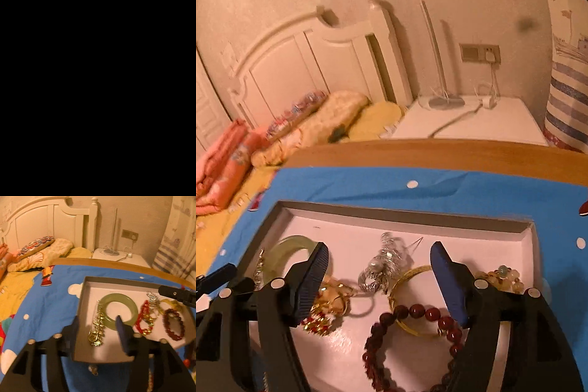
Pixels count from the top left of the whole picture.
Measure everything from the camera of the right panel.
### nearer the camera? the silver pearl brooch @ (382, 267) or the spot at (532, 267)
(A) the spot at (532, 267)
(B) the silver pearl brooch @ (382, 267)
(A) the spot at (532, 267)

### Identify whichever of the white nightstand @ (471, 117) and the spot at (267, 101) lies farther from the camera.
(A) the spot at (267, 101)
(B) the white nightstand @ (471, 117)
(A) the spot at (267, 101)

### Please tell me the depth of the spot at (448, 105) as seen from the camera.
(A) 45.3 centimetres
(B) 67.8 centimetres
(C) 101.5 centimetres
(B) 67.8 centimetres

